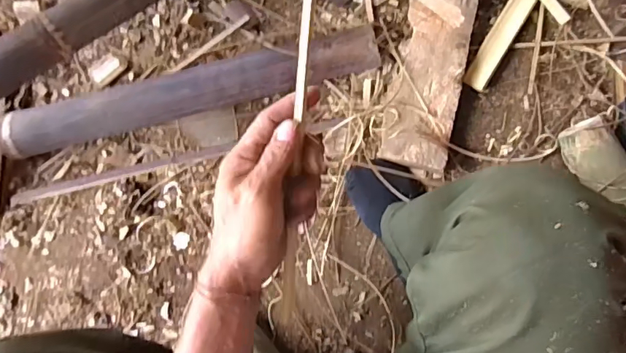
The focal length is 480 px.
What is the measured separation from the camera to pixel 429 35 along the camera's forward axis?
69.6 centimetres

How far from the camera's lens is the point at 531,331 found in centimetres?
27.8

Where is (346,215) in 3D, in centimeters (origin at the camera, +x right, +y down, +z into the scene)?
(5.5, 5.8, 73.7)

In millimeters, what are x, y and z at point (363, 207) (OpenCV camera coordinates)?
(76, 43, 694)

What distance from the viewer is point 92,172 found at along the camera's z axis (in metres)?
0.798

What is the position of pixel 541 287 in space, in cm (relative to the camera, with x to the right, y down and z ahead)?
(13.0, 6.3, 26.3)

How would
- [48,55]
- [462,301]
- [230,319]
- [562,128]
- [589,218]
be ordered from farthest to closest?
[562,128] > [48,55] > [230,319] > [462,301] > [589,218]

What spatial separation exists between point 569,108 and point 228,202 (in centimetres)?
58.2

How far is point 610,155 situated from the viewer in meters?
0.612

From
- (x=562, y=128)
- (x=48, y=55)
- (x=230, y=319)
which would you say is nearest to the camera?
(x=230, y=319)

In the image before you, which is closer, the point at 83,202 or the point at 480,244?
the point at 480,244

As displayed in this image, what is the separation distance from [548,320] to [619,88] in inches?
21.82

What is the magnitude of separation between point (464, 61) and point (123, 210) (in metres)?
0.553

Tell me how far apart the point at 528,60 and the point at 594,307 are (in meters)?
0.534

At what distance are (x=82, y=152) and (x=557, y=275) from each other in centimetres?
72.7

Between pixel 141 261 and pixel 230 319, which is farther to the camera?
pixel 141 261

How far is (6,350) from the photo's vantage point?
0.425 meters

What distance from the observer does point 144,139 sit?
0.788 m

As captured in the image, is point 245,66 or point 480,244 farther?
point 245,66

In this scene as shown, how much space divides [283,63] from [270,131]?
0.361 meters

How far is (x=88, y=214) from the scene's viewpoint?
78.1 cm

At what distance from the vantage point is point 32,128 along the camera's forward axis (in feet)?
2.534

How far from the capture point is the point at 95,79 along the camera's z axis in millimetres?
806
